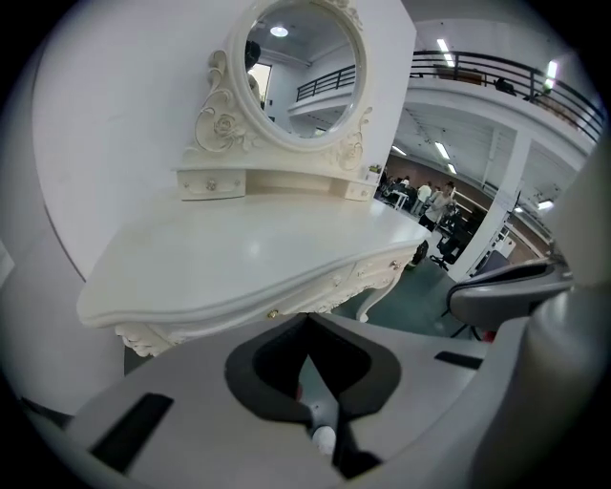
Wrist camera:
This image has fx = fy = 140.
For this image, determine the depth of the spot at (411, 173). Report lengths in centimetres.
392 centimetres.
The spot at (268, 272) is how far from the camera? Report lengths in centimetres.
18 centimetres.
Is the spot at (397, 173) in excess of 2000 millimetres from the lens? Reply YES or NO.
YES.
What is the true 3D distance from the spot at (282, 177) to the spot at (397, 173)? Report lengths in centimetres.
538 centimetres.
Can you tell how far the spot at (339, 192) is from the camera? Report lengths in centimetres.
57 centimetres.
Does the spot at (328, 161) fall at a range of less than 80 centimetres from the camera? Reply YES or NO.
YES.
